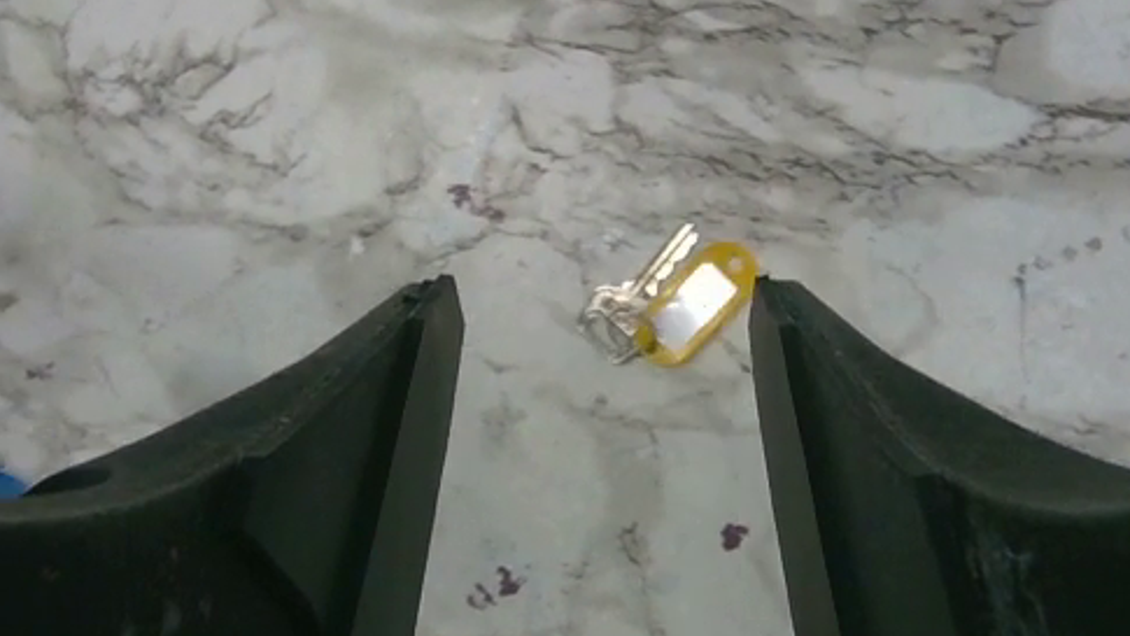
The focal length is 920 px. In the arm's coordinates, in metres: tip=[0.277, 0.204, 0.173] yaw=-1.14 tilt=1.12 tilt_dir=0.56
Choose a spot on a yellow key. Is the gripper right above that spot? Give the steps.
Yellow key: pixel (709, 287)
Spot straight below the gripper: (754, 351)
Gap right in the image ≈ -0.014 m
Gap up in the image ≈ 0.022 m
Image right, in the arm's axes = (cos(yaw), sin(yaw)) = (cos(-1.14), sin(-1.14)) = (0.418, -0.909)
Image up, in the arm's axes = (-sin(yaw), cos(yaw)) = (0.909, 0.418)
Move = gap right × image right + gap up × image up = -0.014 × (0.418, -0.909) + 0.022 × (0.909, 0.418) = (0.014, 0.022) m
Goal = tip + move = (0.277, 0.204) + (0.014, 0.022) = (0.291, 0.226) m
Distance to move = √(0.014² + 0.022²) = 0.026 m
Lined up (within 0.02 m)? 0.026 ≥ 0.02, so no
